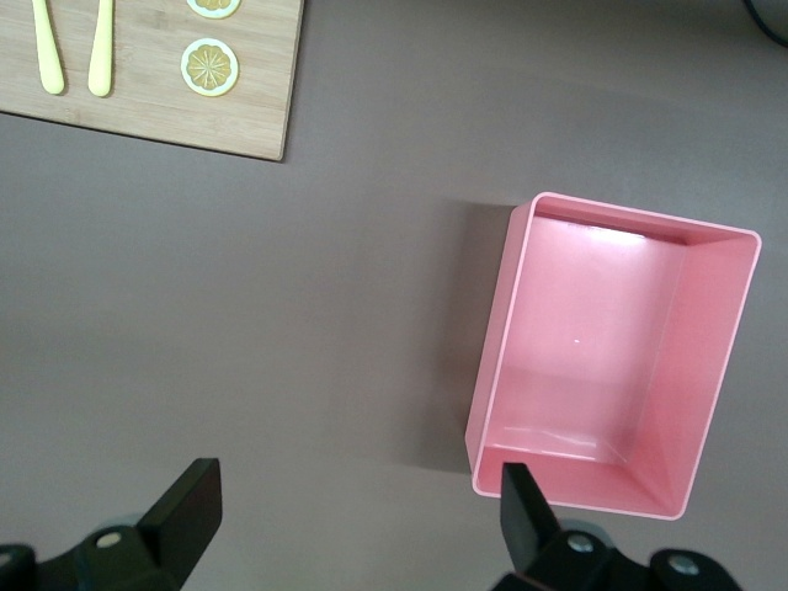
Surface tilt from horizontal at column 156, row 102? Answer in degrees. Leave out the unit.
2
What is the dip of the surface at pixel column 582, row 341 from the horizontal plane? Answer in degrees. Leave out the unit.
0
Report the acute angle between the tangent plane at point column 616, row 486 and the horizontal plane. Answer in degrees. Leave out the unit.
86
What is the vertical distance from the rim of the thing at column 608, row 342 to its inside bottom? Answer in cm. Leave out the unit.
10.0
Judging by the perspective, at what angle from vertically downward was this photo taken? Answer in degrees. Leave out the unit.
9
